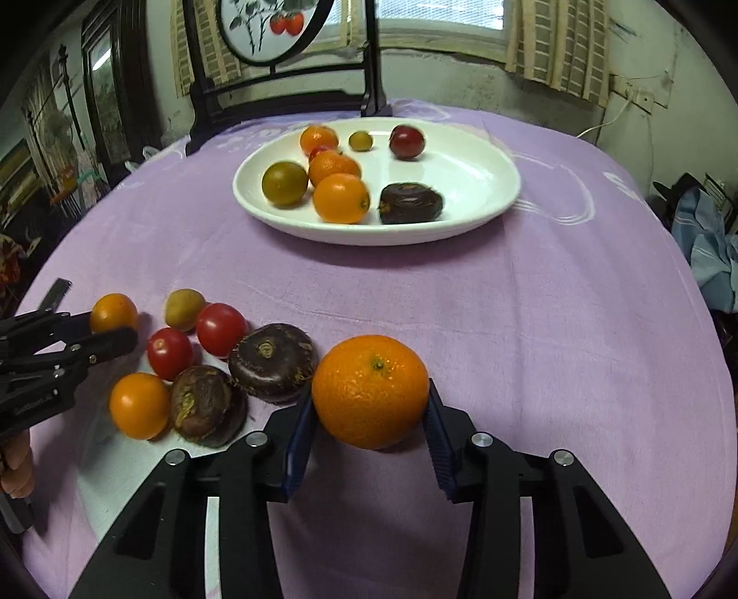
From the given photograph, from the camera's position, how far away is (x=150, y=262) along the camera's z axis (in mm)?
198

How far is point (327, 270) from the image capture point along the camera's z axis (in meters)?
0.180

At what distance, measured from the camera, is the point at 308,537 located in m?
0.090

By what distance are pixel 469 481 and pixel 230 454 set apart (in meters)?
0.066

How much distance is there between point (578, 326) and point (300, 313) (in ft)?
0.560

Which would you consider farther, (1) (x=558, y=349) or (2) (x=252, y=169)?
(2) (x=252, y=169)

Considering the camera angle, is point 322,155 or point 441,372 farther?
point 322,155

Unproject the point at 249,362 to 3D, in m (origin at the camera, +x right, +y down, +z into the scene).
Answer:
(-0.055, 0.022, 0.119)

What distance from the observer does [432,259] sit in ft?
0.601

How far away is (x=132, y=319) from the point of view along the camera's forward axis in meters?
0.138

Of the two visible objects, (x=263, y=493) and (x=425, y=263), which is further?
(x=425, y=263)

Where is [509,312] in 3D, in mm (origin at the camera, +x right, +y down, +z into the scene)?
(83, -1, 155)

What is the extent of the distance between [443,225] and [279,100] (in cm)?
42.6

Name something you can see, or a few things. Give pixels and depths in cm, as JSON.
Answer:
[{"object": "white oval plate", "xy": [475, 170], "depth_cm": 24.4}, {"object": "yellow-green fruit", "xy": [185, 308], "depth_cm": 14.1}]

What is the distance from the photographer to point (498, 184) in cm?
21.1

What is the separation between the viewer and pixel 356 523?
0.095m

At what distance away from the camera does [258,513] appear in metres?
0.049

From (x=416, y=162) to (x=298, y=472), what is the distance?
0.292m
